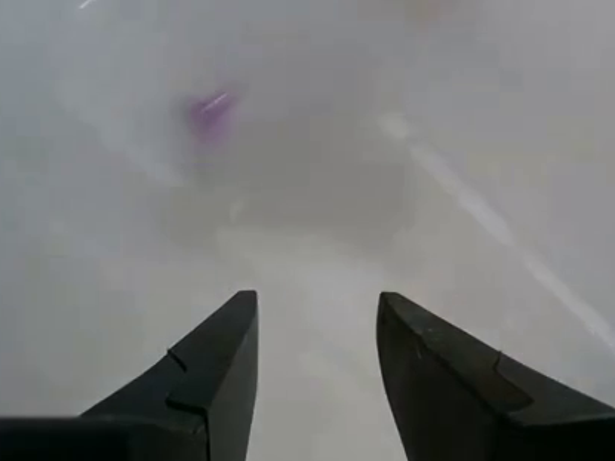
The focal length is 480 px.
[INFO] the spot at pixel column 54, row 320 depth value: 8.7 in
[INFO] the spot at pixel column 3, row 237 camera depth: 8.4 in
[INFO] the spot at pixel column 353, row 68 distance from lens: 8.0 in
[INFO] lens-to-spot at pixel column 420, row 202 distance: 8.5 in
